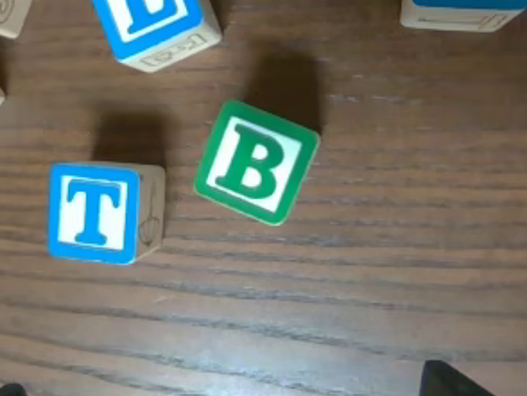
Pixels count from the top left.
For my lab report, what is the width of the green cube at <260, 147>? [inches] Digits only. 1.2
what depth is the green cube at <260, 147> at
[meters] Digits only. 0.172
